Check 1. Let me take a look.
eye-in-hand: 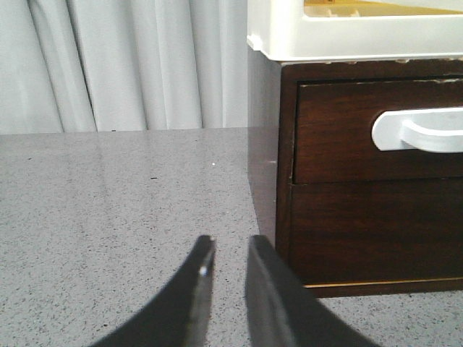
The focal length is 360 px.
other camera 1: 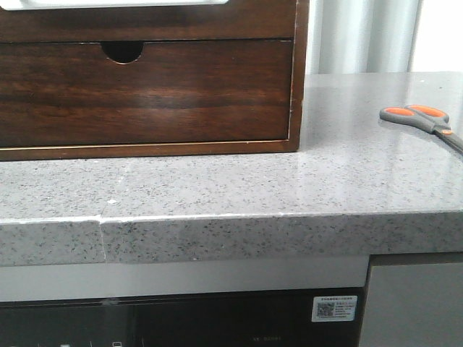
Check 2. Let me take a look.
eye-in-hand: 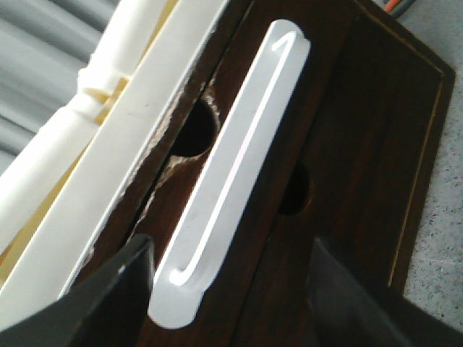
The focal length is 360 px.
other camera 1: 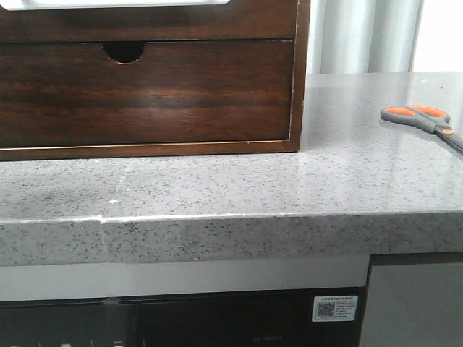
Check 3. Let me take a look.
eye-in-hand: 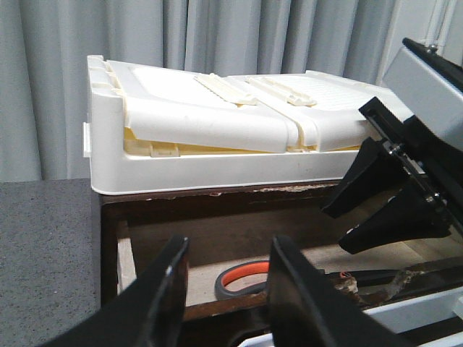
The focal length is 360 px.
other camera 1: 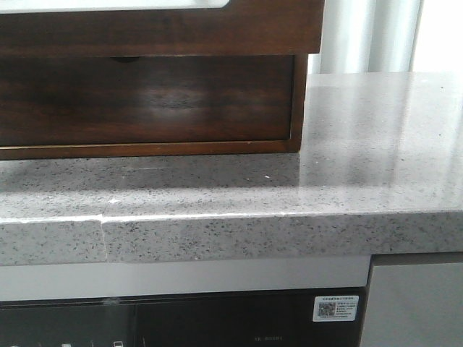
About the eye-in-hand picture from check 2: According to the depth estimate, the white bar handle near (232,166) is 199 mm from the camera.
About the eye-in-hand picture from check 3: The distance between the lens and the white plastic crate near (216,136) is 272 mm.
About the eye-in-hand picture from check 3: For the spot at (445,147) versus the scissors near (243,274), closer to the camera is the spot at (445,147).
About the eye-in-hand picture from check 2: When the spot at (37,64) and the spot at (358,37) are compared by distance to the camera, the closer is the spot at (358,37).
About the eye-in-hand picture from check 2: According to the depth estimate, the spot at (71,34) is 755 mm from the camera.
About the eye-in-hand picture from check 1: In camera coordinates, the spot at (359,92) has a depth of 254 mm.
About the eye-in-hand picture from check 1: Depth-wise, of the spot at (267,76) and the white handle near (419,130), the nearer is the white handle near (419,130).
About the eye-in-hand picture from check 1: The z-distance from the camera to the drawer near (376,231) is 299 mm.
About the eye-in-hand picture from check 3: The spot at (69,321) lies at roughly 406 mm from the camera.
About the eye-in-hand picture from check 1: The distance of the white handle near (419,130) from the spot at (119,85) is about 630 mm.
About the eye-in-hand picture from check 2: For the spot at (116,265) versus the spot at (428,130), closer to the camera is the spot at (116,265).
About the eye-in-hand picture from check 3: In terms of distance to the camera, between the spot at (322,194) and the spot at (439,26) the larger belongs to the spot at (439,26).
